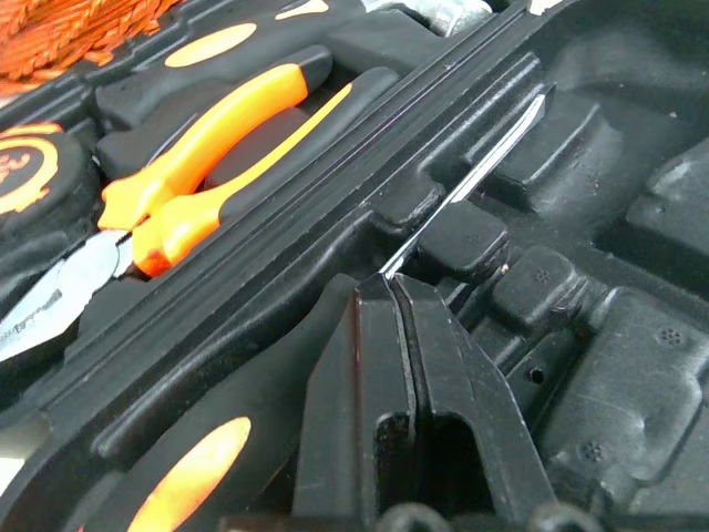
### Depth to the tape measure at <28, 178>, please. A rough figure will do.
About 15 cm.

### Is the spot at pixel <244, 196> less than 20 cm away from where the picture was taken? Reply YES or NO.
YES.

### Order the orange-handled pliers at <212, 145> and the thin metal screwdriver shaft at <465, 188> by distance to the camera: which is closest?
The thin metal screwdriver shaft.

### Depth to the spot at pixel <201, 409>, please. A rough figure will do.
About 9 cm.

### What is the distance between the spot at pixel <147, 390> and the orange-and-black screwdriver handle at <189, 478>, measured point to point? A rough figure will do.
About 2 cm.

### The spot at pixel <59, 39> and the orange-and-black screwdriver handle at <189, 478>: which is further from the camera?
The spot at pixel <59, 39>.

